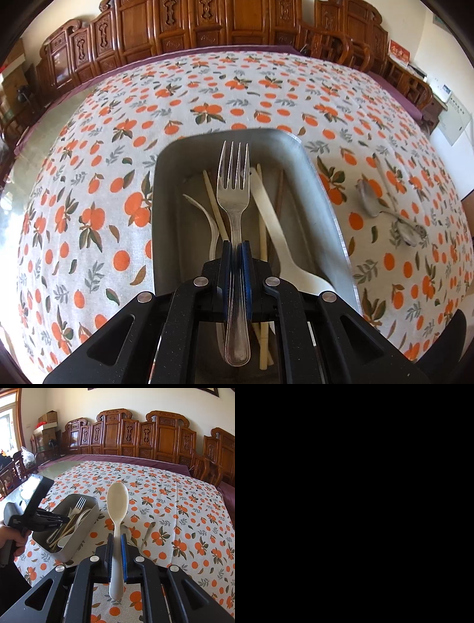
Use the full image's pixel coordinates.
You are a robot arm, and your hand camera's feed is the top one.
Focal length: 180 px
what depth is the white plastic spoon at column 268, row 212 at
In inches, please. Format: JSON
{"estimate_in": 6.0}

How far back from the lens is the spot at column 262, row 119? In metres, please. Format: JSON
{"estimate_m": 0.242}

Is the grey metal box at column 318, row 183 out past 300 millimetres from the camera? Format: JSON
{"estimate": false}

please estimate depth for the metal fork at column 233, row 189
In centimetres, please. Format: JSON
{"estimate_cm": 15.2}

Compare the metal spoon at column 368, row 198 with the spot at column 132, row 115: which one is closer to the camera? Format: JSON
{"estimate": "metal spoon at column 368, row 198"}

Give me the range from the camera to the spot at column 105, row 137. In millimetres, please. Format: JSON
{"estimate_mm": 233}

